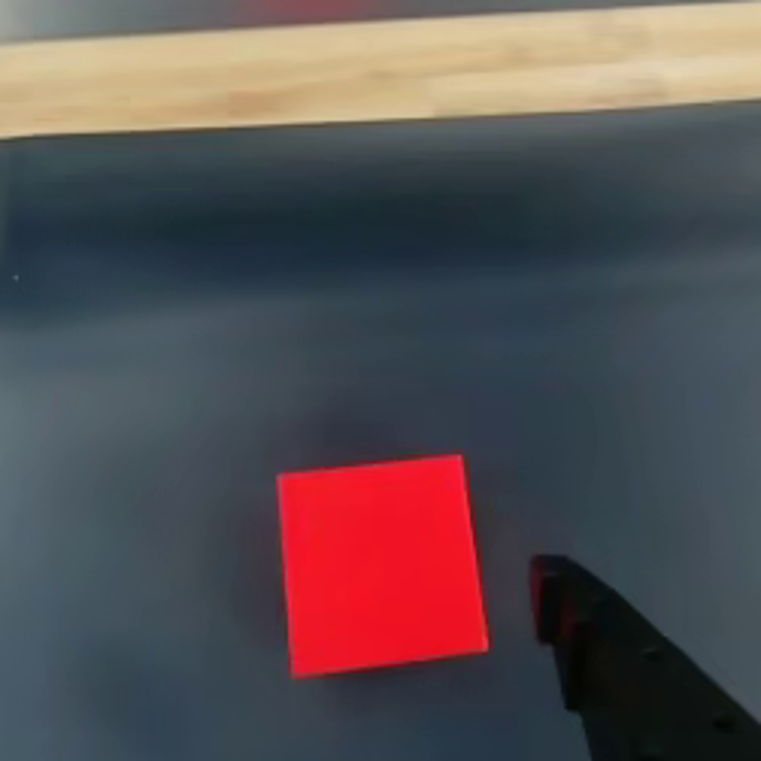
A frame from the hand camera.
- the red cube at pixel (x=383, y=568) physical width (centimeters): 3.0
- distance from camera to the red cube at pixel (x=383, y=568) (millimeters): 115
